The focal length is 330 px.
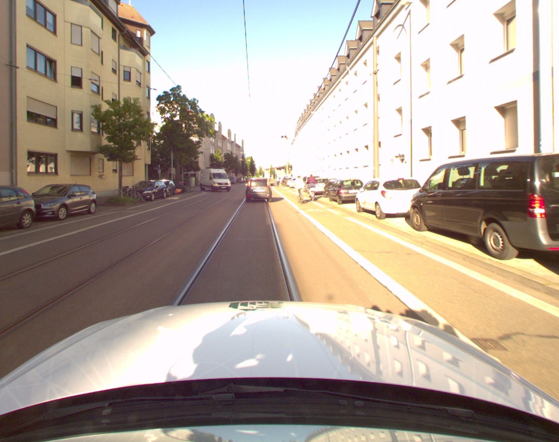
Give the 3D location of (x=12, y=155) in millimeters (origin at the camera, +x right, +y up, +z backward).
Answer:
(-12813, 3040, -14667)

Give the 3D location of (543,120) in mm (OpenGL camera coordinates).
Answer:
(7186, 2742, -9474)

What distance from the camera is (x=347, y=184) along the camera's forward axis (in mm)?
18469

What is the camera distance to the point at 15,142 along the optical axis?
14.8 meters

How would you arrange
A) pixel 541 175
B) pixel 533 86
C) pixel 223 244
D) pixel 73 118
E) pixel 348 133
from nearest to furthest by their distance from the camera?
pixel 541 175 → pixel 223 244 → pixel 533 86 → pixel 73 118 → pixel 348 133

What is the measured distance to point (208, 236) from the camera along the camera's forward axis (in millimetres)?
8791

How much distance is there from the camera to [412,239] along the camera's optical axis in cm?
889

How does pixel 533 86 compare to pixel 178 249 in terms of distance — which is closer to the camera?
pixel 178 249

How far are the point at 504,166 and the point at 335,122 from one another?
95.5 feet

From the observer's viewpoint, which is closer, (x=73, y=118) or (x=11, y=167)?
(x=11, y=167)

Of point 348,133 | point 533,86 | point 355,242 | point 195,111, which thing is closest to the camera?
point 355,242

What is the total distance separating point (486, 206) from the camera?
21.6 feet

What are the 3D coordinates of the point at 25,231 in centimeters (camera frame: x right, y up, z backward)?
(-849, -36, -1056)

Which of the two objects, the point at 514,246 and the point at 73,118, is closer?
the point at 514,246

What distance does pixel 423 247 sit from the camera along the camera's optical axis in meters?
7.88

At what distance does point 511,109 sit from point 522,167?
22.9 ft

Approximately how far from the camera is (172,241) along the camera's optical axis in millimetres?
7960

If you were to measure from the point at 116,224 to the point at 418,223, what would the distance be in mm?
9596

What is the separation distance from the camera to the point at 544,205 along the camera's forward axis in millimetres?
5663

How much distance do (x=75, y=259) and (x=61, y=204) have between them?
837 centimetres

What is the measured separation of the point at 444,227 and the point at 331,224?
141 inches

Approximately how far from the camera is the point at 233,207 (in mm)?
16437

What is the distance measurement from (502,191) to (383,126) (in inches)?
634
